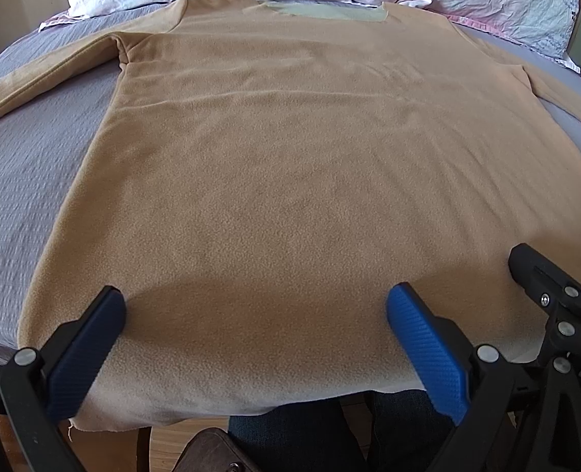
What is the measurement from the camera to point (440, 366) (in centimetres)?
7.6

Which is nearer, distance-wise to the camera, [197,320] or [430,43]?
[197,320]

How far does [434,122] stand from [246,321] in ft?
0.577

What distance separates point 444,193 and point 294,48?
175mm

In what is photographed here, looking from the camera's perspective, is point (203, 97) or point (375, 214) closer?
point (375, 214)

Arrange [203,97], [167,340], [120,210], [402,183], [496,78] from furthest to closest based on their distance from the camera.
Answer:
[496,78] → [203,97] → [402,183] → [120,210] → [167,340]

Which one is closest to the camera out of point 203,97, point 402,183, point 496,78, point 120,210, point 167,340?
point 167,340

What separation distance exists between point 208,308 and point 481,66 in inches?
14.19

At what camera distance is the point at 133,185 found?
0.137 meters

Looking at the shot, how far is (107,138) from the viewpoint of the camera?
14.8 cm

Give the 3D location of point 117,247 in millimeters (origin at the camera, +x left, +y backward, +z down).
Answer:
(73, -119, 6)

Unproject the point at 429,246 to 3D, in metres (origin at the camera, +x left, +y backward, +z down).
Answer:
(-0.064, -0.135, 0.006)

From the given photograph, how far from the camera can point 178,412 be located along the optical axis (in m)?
0.100

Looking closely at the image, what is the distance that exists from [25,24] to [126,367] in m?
0.778

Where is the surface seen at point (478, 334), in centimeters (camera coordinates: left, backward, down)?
(-8.1, -11.2, 4.3)

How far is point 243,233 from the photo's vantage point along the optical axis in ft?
0.428

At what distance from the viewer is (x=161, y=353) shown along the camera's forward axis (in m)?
0.100

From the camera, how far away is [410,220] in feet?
0.465

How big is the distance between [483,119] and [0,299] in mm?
331

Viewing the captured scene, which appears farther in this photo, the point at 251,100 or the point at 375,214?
the point at 251,100

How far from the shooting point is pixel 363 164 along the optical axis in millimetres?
160

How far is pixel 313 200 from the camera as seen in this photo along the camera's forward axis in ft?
0.471

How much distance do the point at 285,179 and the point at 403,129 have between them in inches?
3.56
